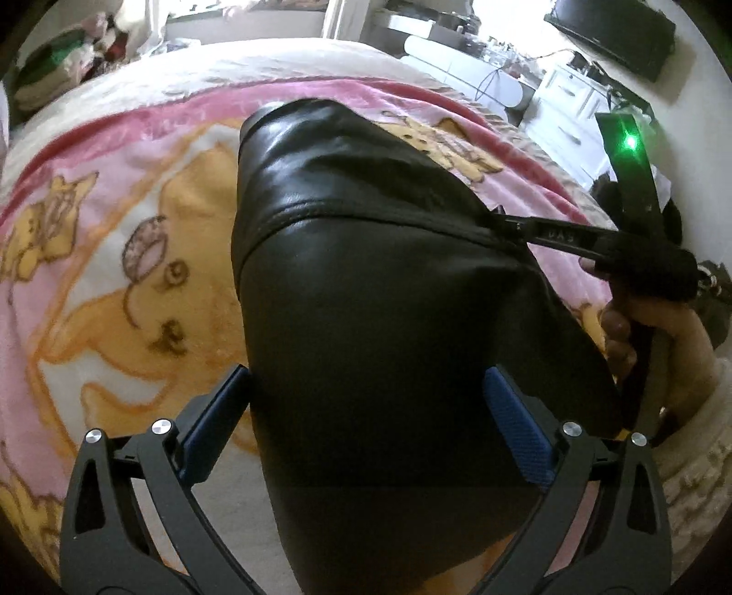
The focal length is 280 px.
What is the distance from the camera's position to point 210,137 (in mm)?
284

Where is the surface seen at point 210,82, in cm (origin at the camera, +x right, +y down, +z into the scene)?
(-36.2, -49.0, 44.6)

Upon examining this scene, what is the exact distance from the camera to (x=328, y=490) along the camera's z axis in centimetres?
7.9

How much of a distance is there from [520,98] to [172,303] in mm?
1586

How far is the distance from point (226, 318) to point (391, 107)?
0.450 m

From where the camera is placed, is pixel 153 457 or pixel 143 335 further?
pixel 143 335

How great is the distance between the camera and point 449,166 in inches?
13.05

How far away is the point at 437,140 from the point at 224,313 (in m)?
0.383

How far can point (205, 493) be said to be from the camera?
10.7 cm

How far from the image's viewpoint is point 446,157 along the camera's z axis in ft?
1.139

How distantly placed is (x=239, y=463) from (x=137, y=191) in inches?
11.27

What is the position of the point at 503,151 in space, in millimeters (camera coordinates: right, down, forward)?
(232, -237, 391)

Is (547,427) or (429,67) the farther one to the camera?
(429,67)

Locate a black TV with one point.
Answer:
(613, 31)

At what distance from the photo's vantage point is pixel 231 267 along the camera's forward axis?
19.3 centimetres

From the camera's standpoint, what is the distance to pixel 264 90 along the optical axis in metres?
0.391

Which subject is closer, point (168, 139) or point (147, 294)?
point (147, 294)

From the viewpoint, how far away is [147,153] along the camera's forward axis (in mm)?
255
